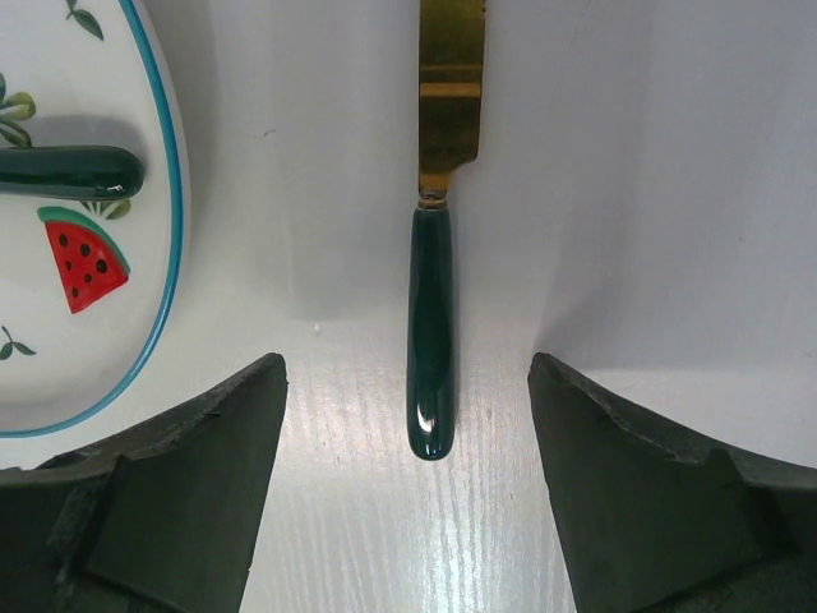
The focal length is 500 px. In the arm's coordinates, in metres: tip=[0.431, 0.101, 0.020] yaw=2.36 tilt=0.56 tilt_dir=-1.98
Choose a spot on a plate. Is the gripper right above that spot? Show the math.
Plate: at (89, 268)
Going straight down, the gripper lands at: (407, 359)
Error right in the picture ≈ -0.107 m
Error up in the picture ≈ 0.022 m
Picture right, in the arm's axes = (cos(yaw), sin(yaw)) = (cos(2.36), sin(2.36)) = (-0.710, 0.704)
Picture up, in the arm's axes = (-sin(yaw), cos(yaw)) = (-0.704, -0.710)
Move = error right × picture right + error up × picture up = -0.107 × (-0.710, 0.704) + 0.022 × (-0.704, -0.710) = (0.060, -0.091) m
New position = tip + move = (0.431, 0.101) + (0.060, -0.091) = (0.491, 0.010) m
Distance to move = √(0.060² + (-0.091)²) = 0.109 m
Lined up (within 0.02 m)? 0.109 ≥ 0.02, so no
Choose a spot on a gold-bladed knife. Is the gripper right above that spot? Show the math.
Gold-bladed knife: at (452, 24)
Going straight down, the gripper lands at: (407, 359)
Error right in the picture ≈ 0.010 m
Error up in the picture ≈ 0.090 m
Picture right, in the arm's axes = (cos(yaw), sin(yaw)) = (cos(2.36), sin(2.36)) = (-0.710, 0.704)
Picture up, in the arm's axes = (-sin(yaw), cos(yaw)) = (-0.704, -0.710)
Move = error right × picture right + error up × picture up = 0.010 × (-0.710, 0.704) + 0.090 × (-0.704, -0.710) = (-0.070, -0.057) m
New position = tip + move = (0.431, 0.101) + (-0.070, -0.057) = (0.361, 0.044) m
Distance to move = √((-0.070)² + (-0.057)²) = 0.090 m
Lined up (within 0.02 m)? 0.090 ≥ 0.02, so no
